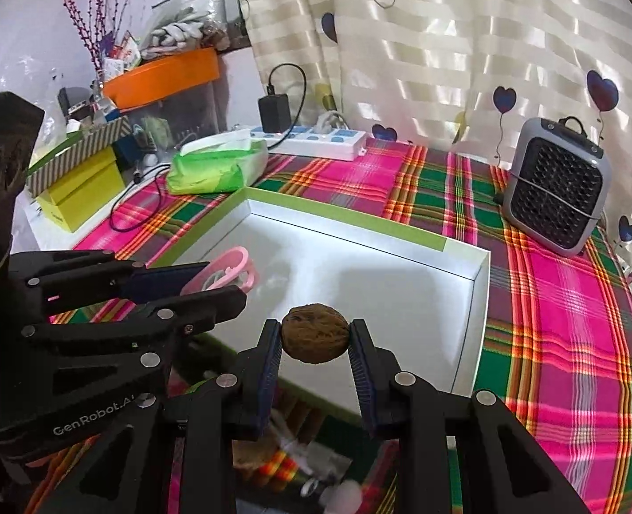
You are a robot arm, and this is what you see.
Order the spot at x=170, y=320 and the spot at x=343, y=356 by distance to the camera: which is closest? The spot at x=170, y=320.
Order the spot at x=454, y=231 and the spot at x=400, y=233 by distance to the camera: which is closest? The spot at x=400, y=233.
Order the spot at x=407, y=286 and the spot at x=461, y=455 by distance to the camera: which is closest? The spot at x=461, y=455.
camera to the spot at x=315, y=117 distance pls 466 millimetres.
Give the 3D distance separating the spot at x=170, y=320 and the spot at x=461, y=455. 115 millimetres.
